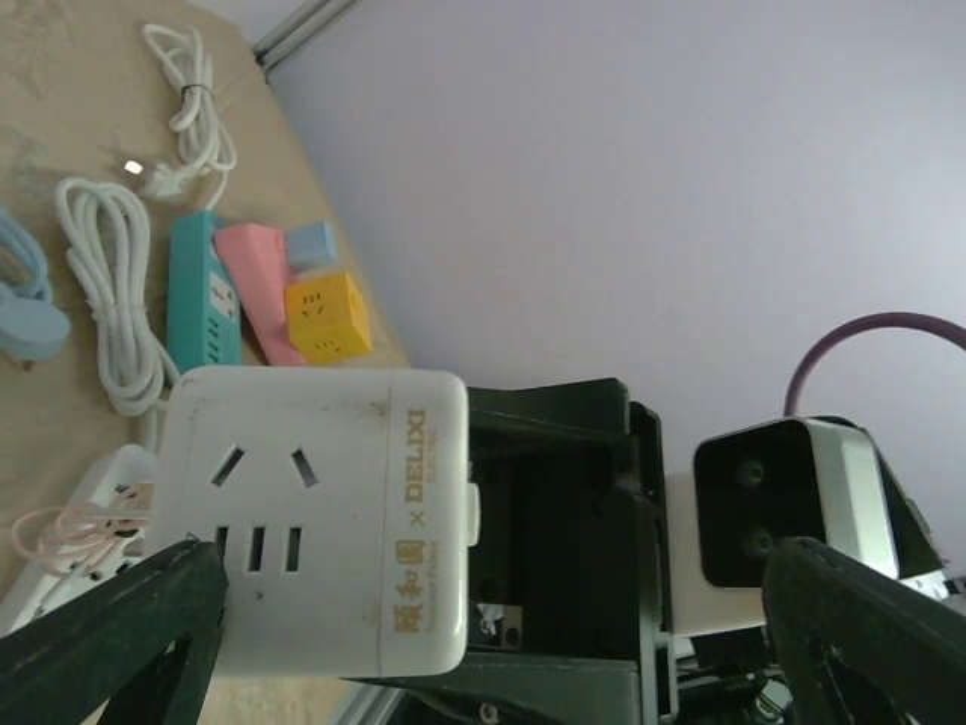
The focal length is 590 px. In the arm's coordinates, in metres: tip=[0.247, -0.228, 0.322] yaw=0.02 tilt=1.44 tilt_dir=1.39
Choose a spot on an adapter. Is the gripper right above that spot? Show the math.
Adapter: pixel (326, 484)
Going straight down, the gripper lands at: (425, 597)
Error right in the picture ≈ -0.017 m
Error up in the picture ≈ 0.018 m
Picture right, in the arm's axes = (cos(yaw), sin(yaw)) = (cos(0.02), sin(0.02)) = (1.000, 0.020)
Picture up, in the arm's axes = (-sin(yaw), cos(yaw)) = (-0.020, 1.000)
Move = error right · picture right + error up · picture up = -0.017 · (1.000, 0.020) + 0.018 · (-0.020, 1.000) = (-0.017, 0.018) m
Target = tip + move = (0.247, -0.228) + (-0.017, 0.018) = (0.230, -0.210) m
Length of the move = √((-0.017)² + 0.018²) = 0.025 m
Lined up (within 0.02 m)? 0.025 ≥ 0.02, so no
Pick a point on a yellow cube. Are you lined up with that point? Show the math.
Yellow cube: pixel (326, 313)
Going straight down, the gripper lands at: (425, 597)
Error right in the picture ≈ 0.088 m (measured parallel to the ground, though from here the point appears left of the landing spot)
Error up in the picture ≈ 0.371 m
Picture right, in the arm's axes = (cos(yaw), sin(yaw)) = (cos(0.02), sin(0.02)) = (1.000, 0.020)
Picture up, in the arm's axes = (-sin(yaw), cos(yaw)) = (-0.020, 1.000)
Move = error right · picture right + error up · picture up = 0.088 · (1.000, 0.020) + 0.371 · (-0.020, 1.000) = (0.081, 0.373) m
Target = tip + move = (0.247, -0.228) + (0.081, 0.373) = (0.328, 0.145) m
Length of the move = √(0.081² + 0.373²) = 0.382 m
Lined up (within 0.02 m)? 0.382 ≥ 0.02, so no
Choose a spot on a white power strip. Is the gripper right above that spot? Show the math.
White power strip: pixel (129, 467)
Going straight down, the gripper lands at: (425, 597)
Error right in the picture ≈ 0.031 m (measured parallel to the ground, though from here the point appears left of the landing spot)
Error up in the picture ≈ 0.180 m
Picture right, in the arm's axes = (cos(yaw), sin(yaw)) = (cos(0.02), sin(0.02)) = (1.000, 0.020)
Picture up, in the arm's axes = (-sin(yaw), cos(yaw)) = (-0.020, 1.000)
Move = error right · picture right + error up · picture up = 0.031 · (1.000, 0.020) + 0.180 · (-0.020, 1.000) = (0.027, 0.181) m
Target = tip + move = (0.247, -0.228) + (0.027, 0.181) = (0.274, -0.047) m
Length of the move = √(0.027² + 0.181²) = 0.183 m
Lined up (within 0.02 m)? 0.183 ≥ 0.02, so no
